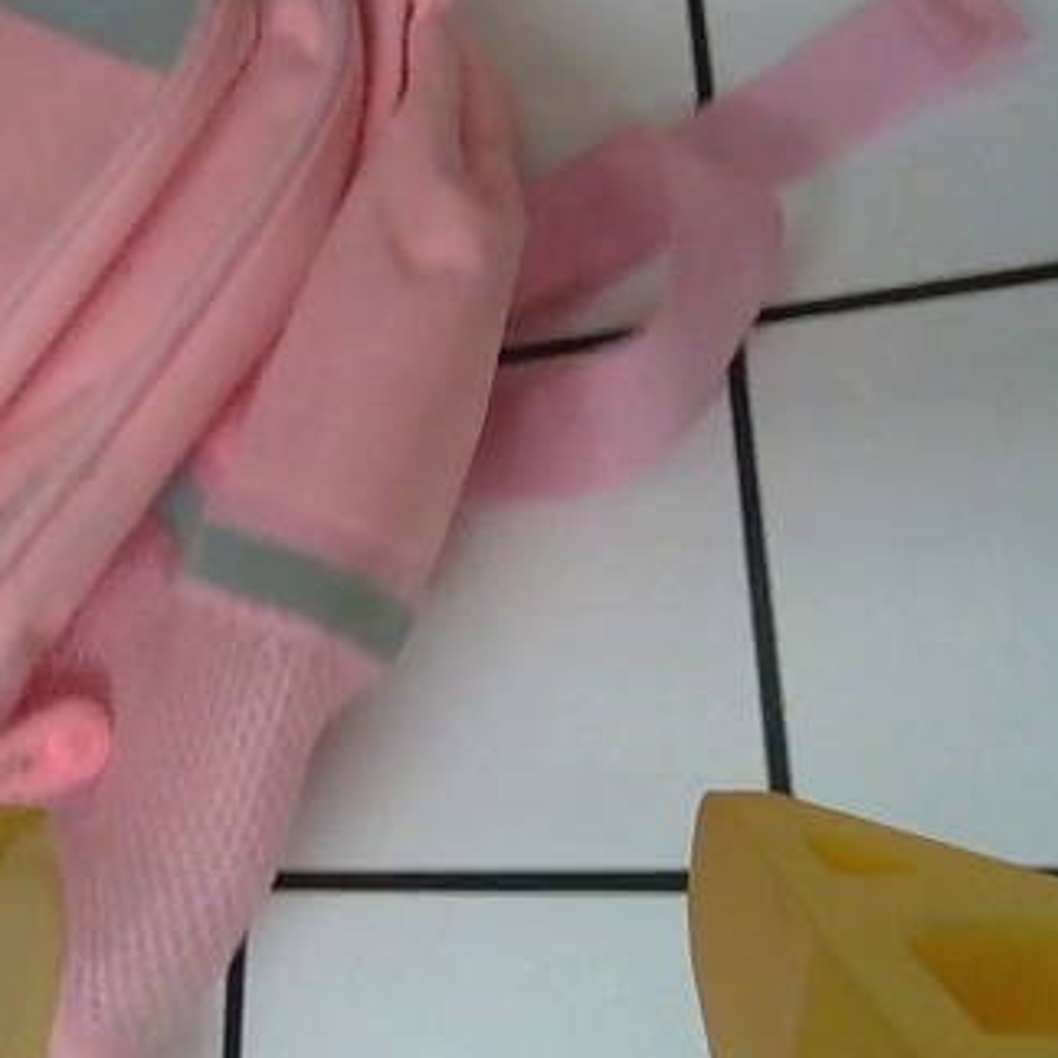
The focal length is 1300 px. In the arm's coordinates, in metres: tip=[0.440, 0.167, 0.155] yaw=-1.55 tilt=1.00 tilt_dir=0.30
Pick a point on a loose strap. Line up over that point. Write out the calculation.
Loose strap: at (702, 217)
Spot straight below the gripper: (712, 971)
Error right in the picture ≈ 0.021 m
Error up in the picture ≈ 0.130 m
Picture right, in the arm's axes = (cos(yaw), sin(yaw)) = (cos(-1.55), sin(-1.55)) = (0.021, -1.000)
Picture up, in the arm's axes = (-sin(yaw), cos(yaw)) = (1.000, 0.021)
Move = error right · picture right + error up · picture up = 0.021 · (0.021, -1.000) + 0.130 · (1.000, 0.021) = (0.130, -0.018) m
New position = tip + move = (0.440, 0.167) + (0.130, -0.018) = (0.570, 0.149) m
Length of the move = √(0.130² + (-0.018)²) = 0.131 m
Lined up before moving (within 0.02 m)? 0.131 ≥ 0.02, so no
